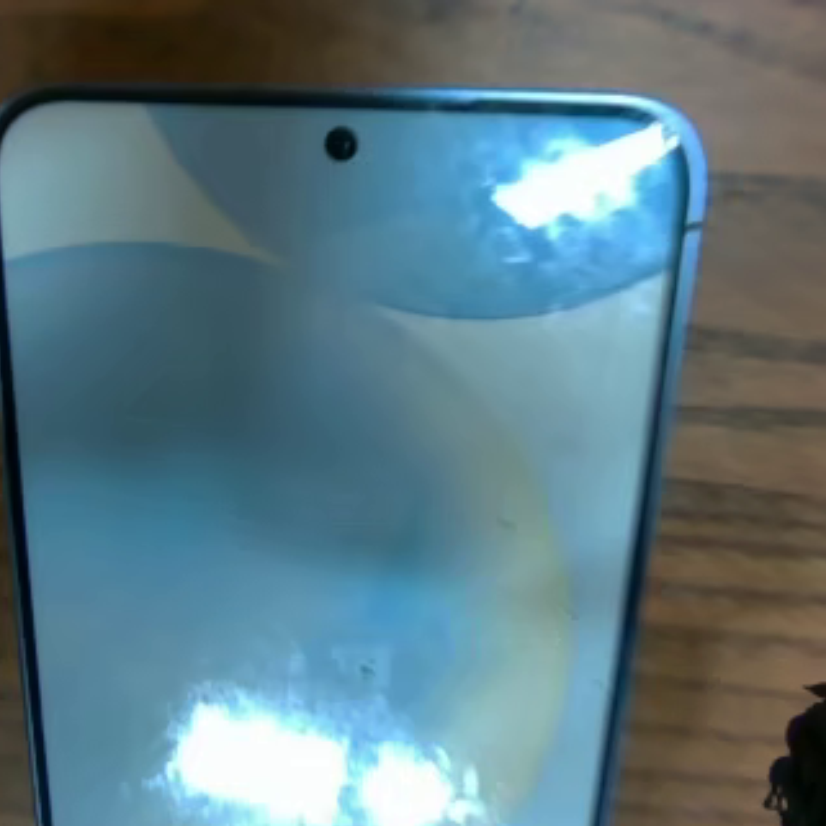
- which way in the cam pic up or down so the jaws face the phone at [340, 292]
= up
